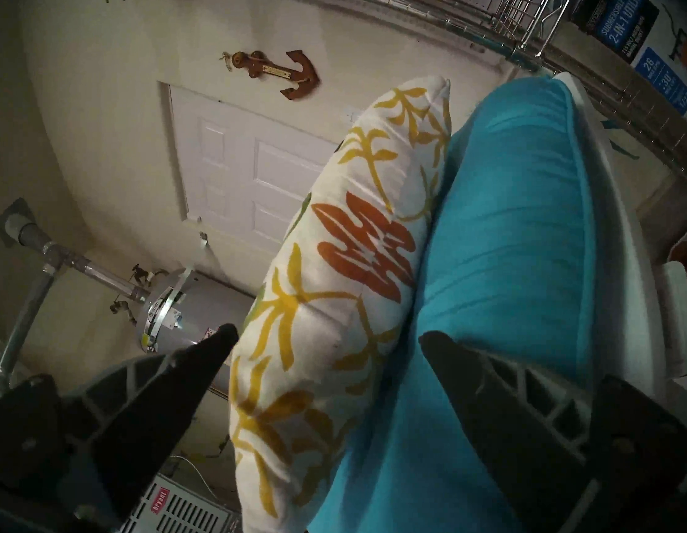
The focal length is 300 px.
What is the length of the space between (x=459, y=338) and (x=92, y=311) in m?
2.795

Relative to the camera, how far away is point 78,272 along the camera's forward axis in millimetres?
2152

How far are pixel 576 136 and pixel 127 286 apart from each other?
235.7 cm

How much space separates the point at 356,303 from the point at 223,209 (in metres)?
1.587

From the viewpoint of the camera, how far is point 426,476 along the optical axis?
0.107 metres

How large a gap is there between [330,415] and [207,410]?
2236 millimetres

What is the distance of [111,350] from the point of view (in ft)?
6.423

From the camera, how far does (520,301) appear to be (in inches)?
5.02

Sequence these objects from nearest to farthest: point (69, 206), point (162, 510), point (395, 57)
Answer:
1. point (395, 57)
2. point (162, 510)
3. point (69, 206)

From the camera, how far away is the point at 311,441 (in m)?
0.124

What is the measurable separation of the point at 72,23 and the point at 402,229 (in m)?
1.782

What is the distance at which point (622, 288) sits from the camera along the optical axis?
144mm

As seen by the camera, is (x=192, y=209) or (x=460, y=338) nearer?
(x=460, y=338)

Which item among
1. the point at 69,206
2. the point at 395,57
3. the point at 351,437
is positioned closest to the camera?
the point at 351,437

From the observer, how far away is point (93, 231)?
2205 millimetres

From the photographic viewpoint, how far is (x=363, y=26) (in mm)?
770

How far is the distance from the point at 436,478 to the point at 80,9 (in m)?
1.807

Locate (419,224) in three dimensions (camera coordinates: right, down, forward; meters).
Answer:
(0.053, -0.029, 0.205)

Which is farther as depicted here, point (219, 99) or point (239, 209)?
point (239, 209)

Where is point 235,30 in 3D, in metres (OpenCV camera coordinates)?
(-0.349, -0.772, 0.861)

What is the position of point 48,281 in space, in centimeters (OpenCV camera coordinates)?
(-170.6, 9.2, 142.2)

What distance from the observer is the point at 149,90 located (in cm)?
111.3

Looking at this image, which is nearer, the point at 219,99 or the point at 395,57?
the point at 395,57
